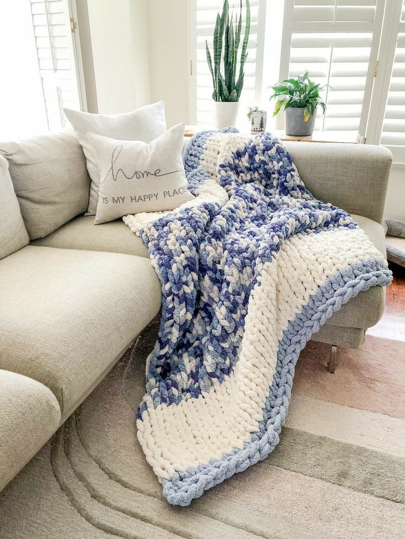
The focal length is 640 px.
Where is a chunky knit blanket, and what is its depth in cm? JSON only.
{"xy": [239, 306], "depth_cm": 210.5}
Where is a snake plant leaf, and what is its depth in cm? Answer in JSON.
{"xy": [217, 49], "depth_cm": 314.1}
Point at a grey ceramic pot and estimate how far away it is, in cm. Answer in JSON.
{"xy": [299, 122], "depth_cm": 300.8}
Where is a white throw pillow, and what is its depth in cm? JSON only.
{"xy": [115, 128], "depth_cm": 248.6}
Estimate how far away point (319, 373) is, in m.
2.26
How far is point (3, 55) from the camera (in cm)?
399.9
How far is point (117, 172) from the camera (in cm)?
235.9
